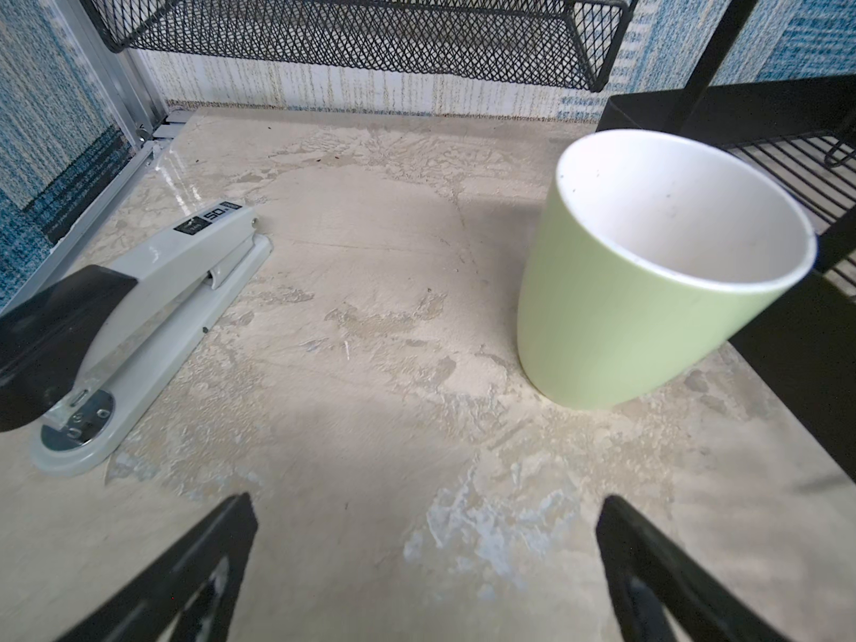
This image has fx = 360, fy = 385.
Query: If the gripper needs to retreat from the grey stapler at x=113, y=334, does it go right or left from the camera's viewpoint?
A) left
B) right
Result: B)
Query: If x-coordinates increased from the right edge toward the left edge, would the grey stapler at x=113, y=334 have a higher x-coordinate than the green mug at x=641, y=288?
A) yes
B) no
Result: A)
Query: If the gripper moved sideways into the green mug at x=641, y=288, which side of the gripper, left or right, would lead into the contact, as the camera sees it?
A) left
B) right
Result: B)
